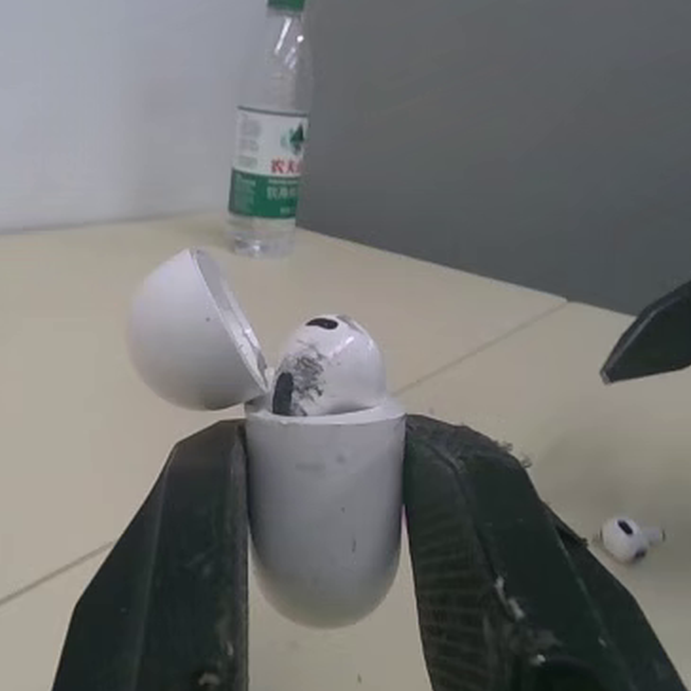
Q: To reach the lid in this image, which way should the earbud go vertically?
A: Up
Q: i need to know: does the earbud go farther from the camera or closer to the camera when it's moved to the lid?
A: Closer
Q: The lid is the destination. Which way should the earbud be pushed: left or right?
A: Left
